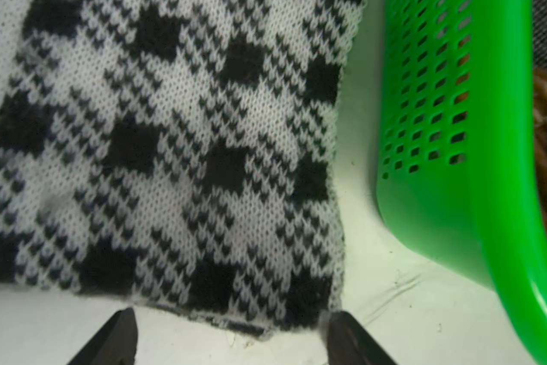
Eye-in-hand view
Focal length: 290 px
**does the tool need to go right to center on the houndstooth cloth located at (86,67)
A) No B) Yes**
A

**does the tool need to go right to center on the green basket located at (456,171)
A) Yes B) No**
A

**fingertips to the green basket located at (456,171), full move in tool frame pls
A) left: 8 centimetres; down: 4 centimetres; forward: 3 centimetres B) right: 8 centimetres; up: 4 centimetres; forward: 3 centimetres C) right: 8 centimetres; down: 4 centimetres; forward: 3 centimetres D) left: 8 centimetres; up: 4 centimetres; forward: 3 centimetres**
B

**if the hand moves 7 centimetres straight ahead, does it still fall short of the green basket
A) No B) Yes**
A

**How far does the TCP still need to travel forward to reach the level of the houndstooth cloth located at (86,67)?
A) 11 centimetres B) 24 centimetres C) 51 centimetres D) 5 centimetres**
D

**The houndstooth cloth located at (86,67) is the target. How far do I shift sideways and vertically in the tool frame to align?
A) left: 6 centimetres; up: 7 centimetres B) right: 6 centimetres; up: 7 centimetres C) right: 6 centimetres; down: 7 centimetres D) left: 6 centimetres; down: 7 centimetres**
A

